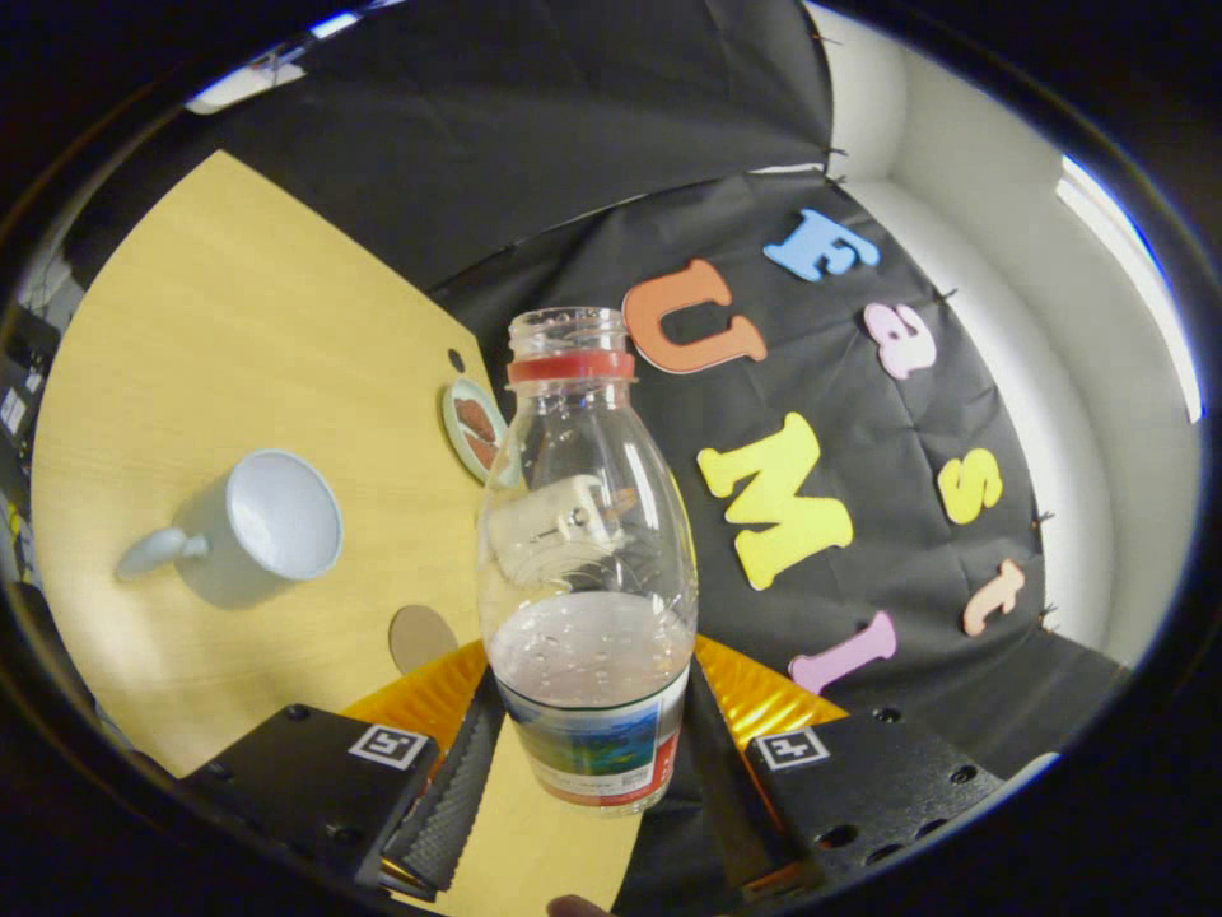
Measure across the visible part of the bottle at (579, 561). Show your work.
Actual size: about 5.4 cm
Endpoints: (477, 561), (694, 561)
Size in pixels = 694 - 477 = 217 px
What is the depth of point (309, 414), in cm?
39.2
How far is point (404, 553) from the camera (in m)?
0.43
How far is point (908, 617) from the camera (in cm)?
76.0
